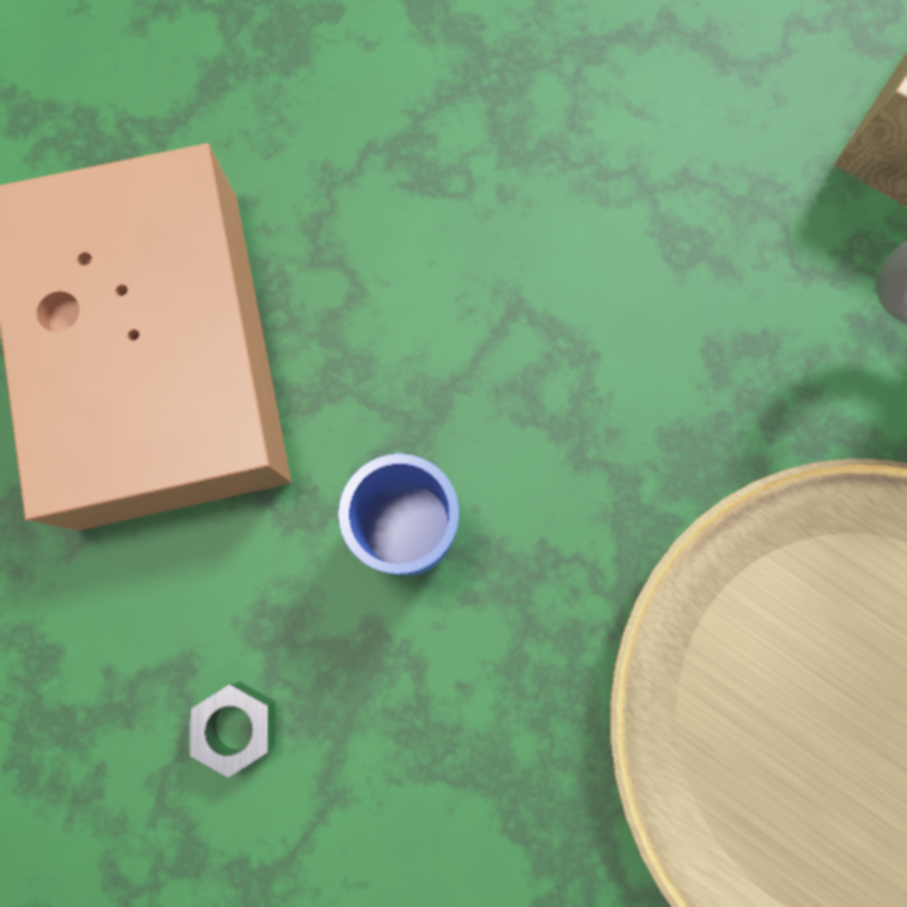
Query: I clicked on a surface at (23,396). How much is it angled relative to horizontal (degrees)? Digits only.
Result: 0
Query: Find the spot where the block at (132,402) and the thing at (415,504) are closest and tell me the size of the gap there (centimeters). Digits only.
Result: 2.8
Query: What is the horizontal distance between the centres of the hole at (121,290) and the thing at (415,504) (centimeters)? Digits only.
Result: 12.3
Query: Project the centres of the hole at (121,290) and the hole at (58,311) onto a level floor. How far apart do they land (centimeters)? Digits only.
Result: 2.2
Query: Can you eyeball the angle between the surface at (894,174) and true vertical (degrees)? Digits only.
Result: 0
